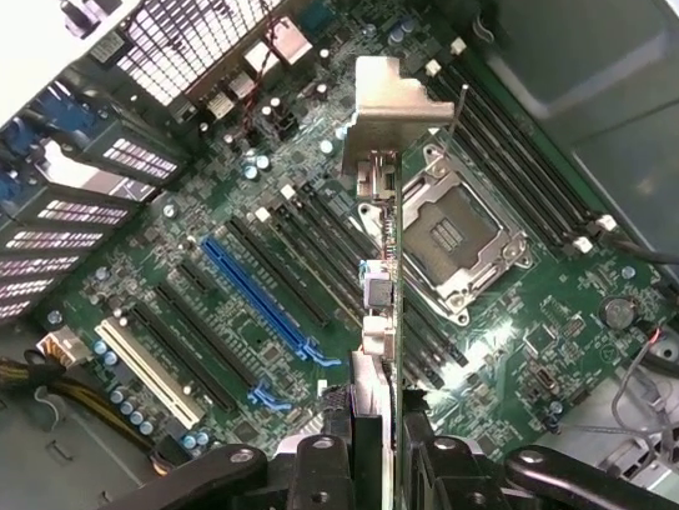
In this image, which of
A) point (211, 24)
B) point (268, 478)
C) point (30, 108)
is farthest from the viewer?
point (211, 24)

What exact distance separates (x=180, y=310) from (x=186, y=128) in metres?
0.112

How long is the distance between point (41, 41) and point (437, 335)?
252 millimetres

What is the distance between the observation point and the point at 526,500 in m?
0.098

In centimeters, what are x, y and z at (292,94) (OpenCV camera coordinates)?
(-2.9, -10.1, 31.2)

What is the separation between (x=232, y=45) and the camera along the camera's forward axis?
27.4cm

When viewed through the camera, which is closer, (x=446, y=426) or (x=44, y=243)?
(x=44, y=243)

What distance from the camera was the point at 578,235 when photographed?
30.4 centimetres

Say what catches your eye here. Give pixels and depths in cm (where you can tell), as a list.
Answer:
- green motherboard (197, 245): 31.4 cm
- gpu (378, 320)
- mesh vent (216, 14)
- CPU socket (459, 240): 31.4 cm

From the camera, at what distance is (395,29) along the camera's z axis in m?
0.311

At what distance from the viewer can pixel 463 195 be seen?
31.4 centimetres

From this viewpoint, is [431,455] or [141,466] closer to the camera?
[431,455]

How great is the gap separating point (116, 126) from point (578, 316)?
29.0 cm

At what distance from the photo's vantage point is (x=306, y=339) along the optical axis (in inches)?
12.25

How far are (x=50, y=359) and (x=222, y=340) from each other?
0.096 m

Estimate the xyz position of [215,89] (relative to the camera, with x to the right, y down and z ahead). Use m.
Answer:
(-0.074, -0.099, 0.296)

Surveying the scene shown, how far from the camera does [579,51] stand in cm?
24.2

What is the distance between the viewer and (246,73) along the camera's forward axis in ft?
0.977
